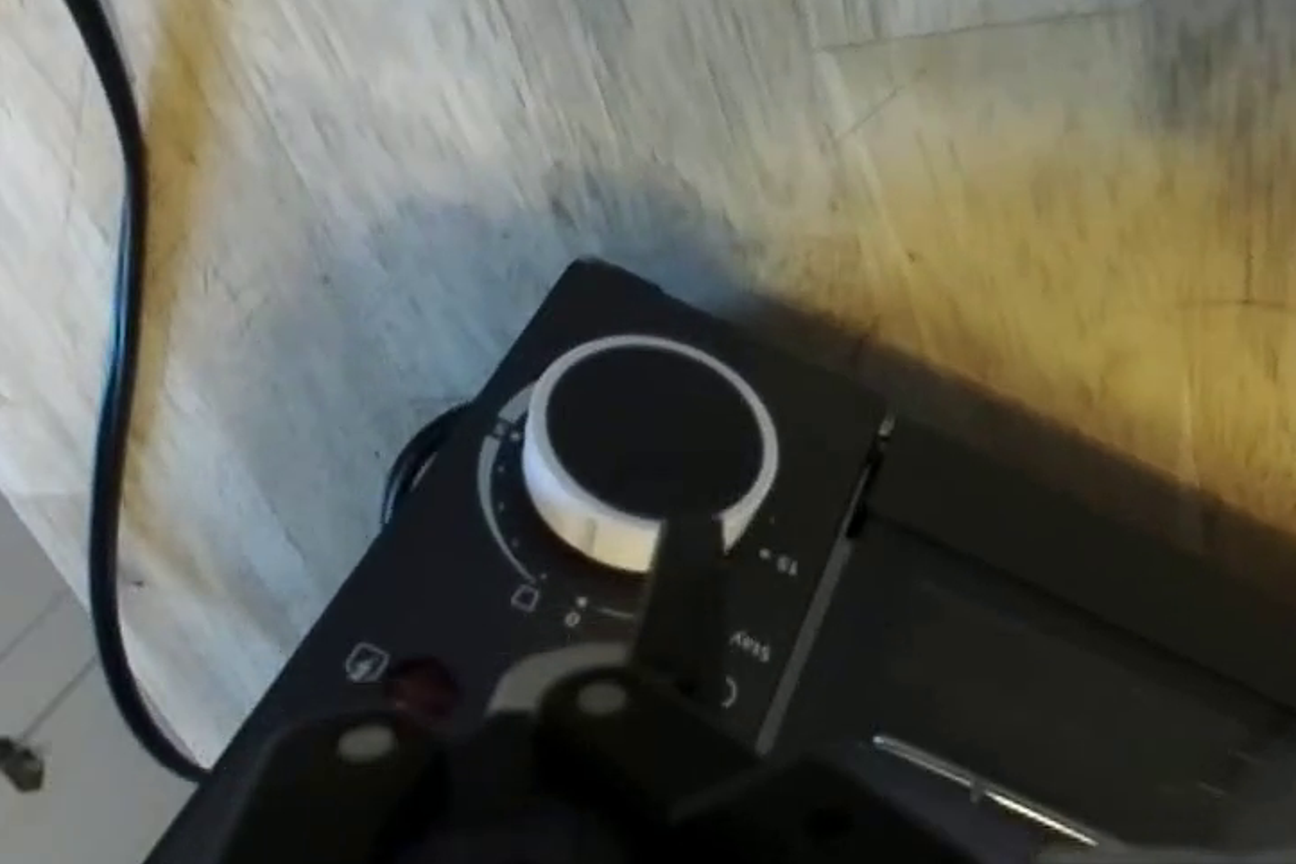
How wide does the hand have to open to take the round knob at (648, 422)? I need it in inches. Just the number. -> 1.7
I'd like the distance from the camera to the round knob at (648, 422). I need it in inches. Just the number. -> 9.0
